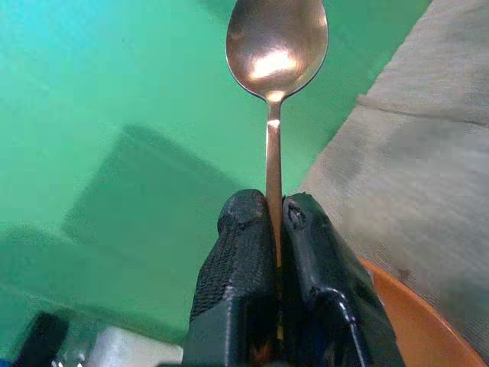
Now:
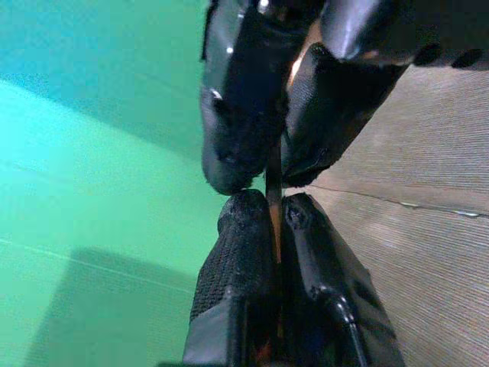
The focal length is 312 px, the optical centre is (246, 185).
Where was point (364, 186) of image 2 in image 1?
[464, 112]
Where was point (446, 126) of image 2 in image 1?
out of view
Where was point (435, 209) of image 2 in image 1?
out of view
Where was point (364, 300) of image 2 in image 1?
on the gripper
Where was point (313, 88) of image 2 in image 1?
moved
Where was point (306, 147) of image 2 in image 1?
moved
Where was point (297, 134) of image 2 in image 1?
moved
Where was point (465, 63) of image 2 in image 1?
moved
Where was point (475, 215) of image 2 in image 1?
out of view
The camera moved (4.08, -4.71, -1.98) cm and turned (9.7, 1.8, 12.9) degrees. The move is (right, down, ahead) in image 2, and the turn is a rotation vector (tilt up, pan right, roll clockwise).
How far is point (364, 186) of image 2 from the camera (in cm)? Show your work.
Match in image 1: (464, 112)
Lens distortion: small
With the camera's turn undone = (464, 112) rotated by (-9.7, -1.8, -12.9) degrees = (428, 124)
Parallax in x = 428 − 364 = 64 px
Pixels from centre = 428 − 246 = 182 px
Depth = (focal length × move right − pixels from centre × move ahead) ÷ parallax = (312 × 4.08 − 182 × (-1.98)) ÷ 64 = (1272.96 − (-360.36)) ÷ 64 = 1633.32 ÷ 64 = 25.5 cm
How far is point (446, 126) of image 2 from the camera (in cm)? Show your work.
Match in image 1: out of view, so can't triangulate
Depth by eye ≈ 20.3 cm
